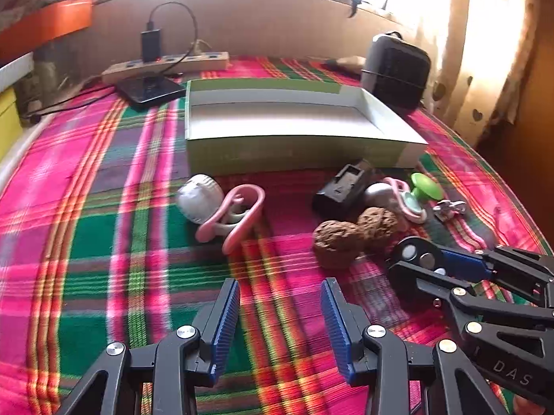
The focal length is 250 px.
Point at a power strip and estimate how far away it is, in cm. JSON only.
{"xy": [212, 61], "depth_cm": 36.7}
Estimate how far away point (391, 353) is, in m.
0.07
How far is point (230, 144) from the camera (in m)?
0.17
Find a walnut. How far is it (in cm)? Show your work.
Location: (338, 242)
Opposite edges: (337, 268), (338, 221)
Apparent size = √((338 - 337)² + (268 - 221)²) = 47 px
True size ≈ 2.7 cm
Depth = focal length × true size / apparent size = 250 × 2.7 / 47 = 14.4 cm
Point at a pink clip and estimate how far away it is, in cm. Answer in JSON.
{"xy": [249, 195], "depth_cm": 15.8}
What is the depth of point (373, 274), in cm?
14.9
